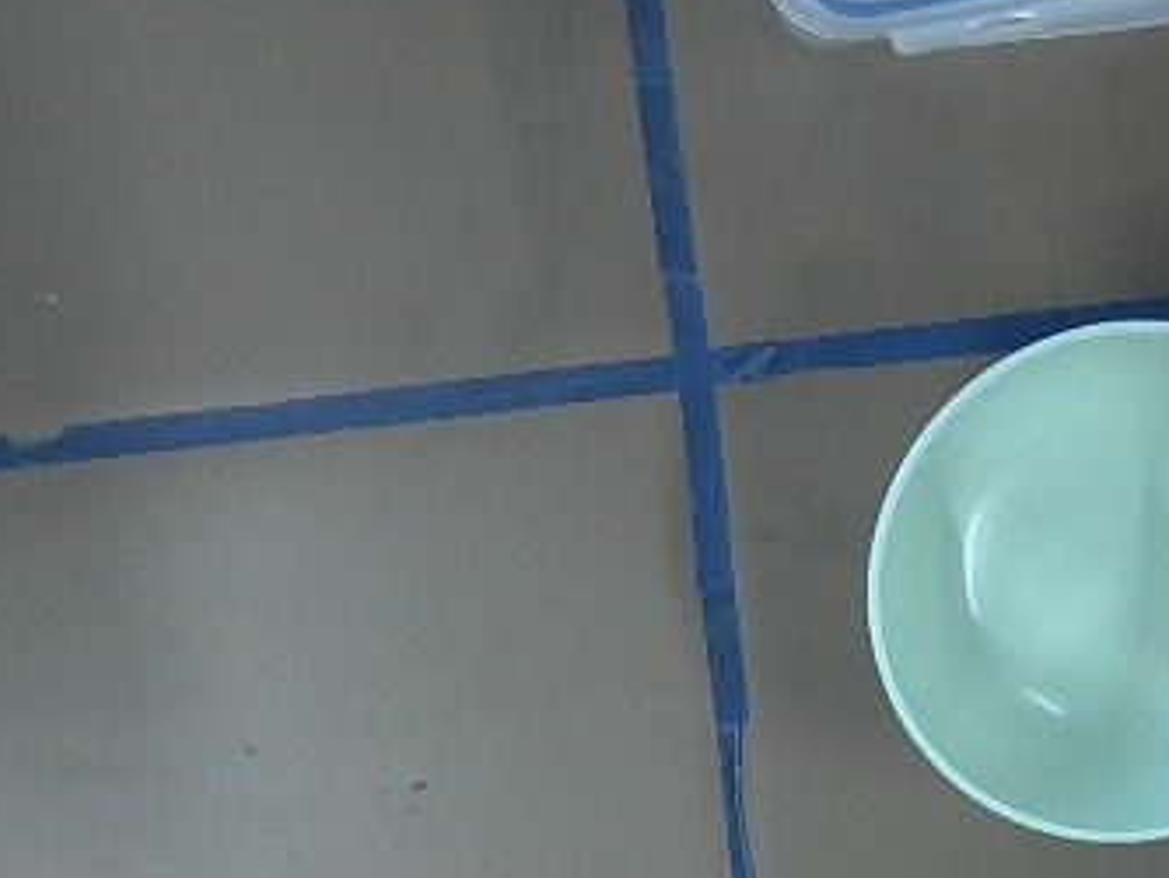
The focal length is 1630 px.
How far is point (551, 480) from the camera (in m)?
0.460
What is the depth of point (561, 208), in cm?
44.4
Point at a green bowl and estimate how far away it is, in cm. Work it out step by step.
Pixel: (1125, 585)
Edge pixels: (1128, 323), (1128, 841)
Size in pixels = 841 - 323 = 518 px
Physical size ≈ 13.4 cm
Depth = focal length × physical size / size in pixels = 1630 × 13.4 / 518 = 42.2 cm
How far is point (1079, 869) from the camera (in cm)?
49.1
